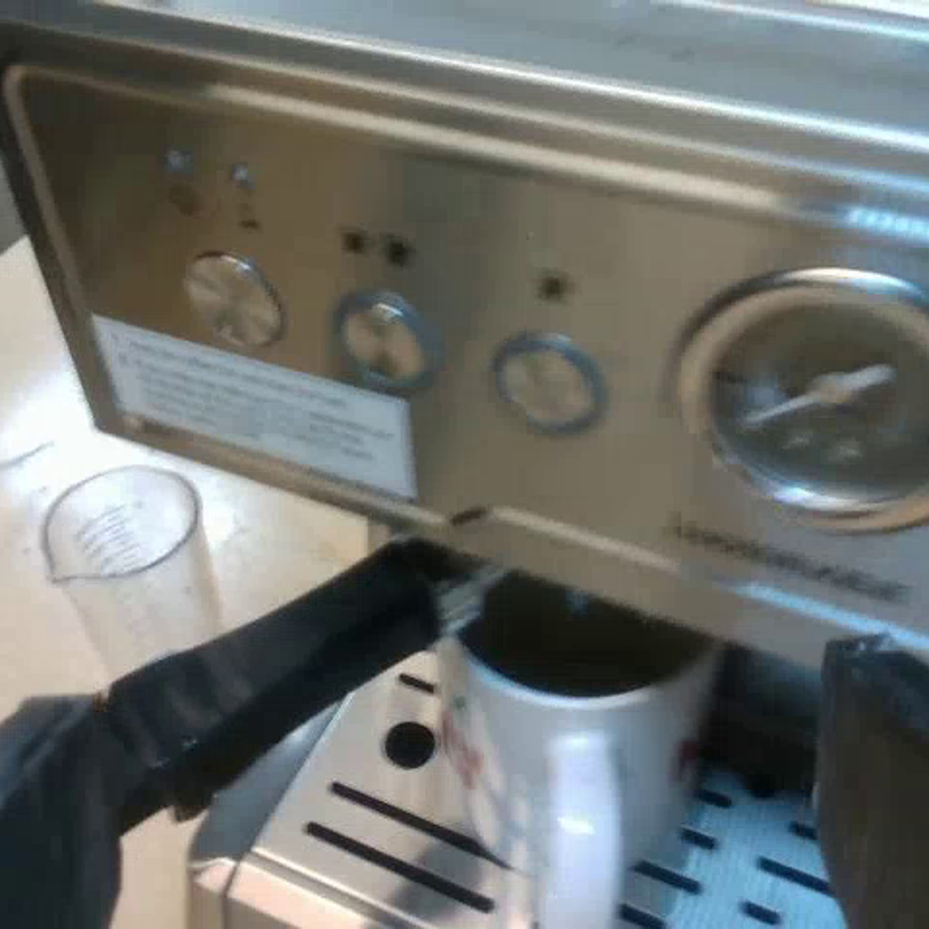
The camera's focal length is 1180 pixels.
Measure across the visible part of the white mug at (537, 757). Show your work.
Real span ≈ 7.3 cm
Edge pixels: (441, 732), (683, 796)
Span in pixels = √((683 - 441)² + (796 - 732)²) = 250 px
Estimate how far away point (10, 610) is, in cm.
51.7
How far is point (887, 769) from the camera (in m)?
0.10
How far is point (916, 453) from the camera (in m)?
0.17
